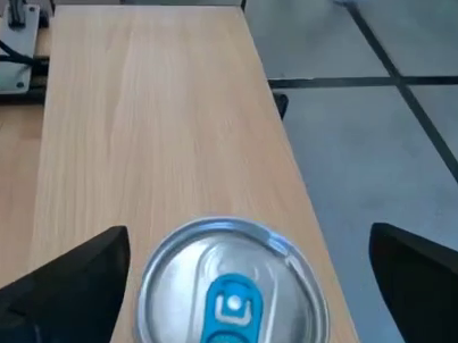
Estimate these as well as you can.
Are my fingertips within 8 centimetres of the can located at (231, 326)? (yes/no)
no
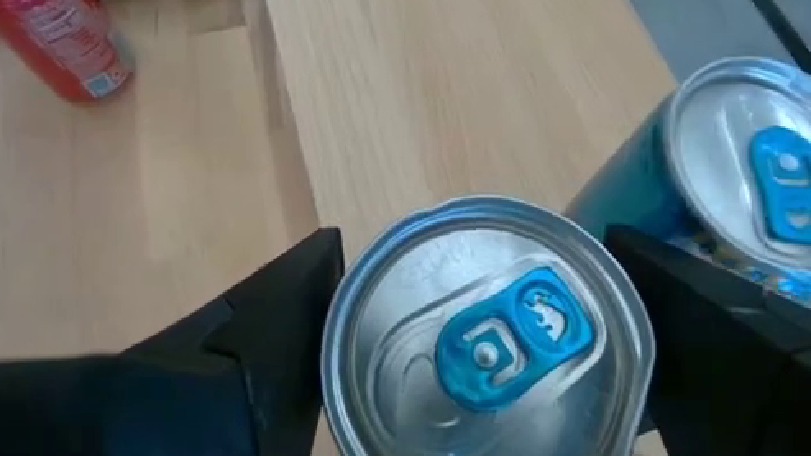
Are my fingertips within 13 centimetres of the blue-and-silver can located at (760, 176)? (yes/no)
yes
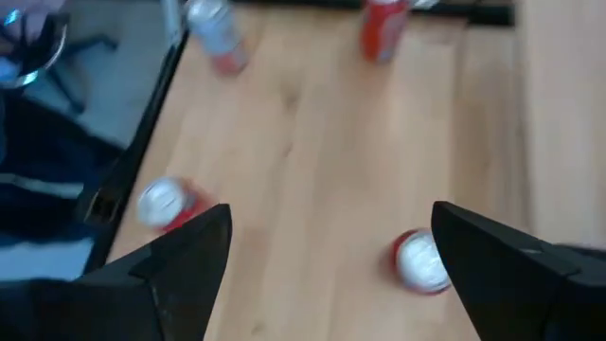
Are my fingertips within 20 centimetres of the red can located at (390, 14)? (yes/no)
no
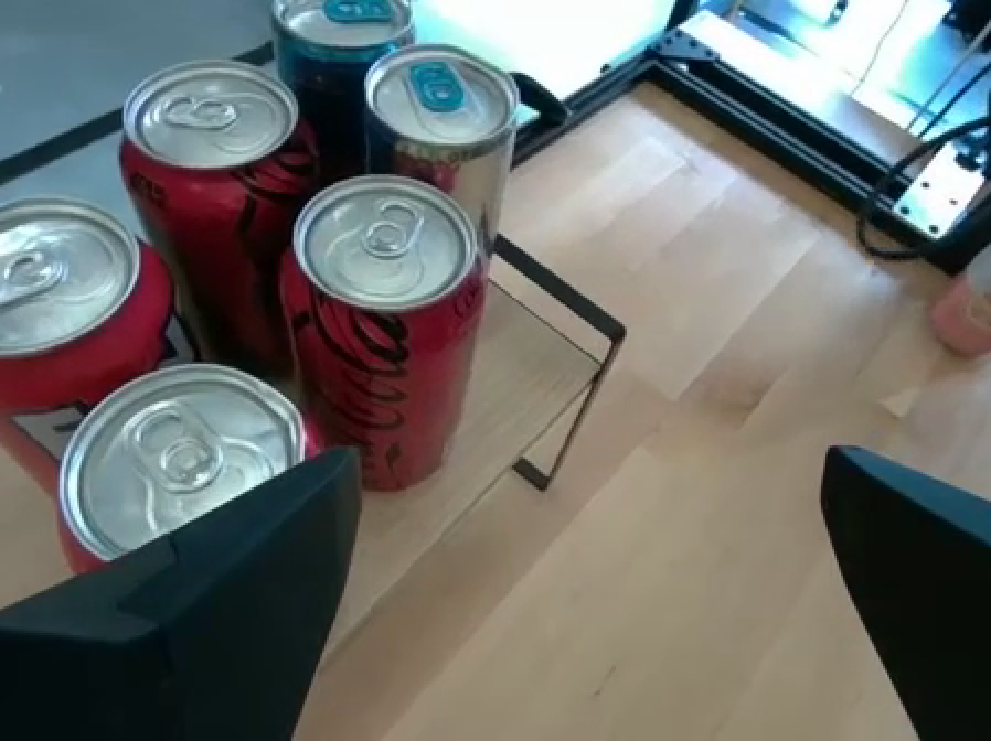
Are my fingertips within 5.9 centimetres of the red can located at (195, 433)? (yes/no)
no
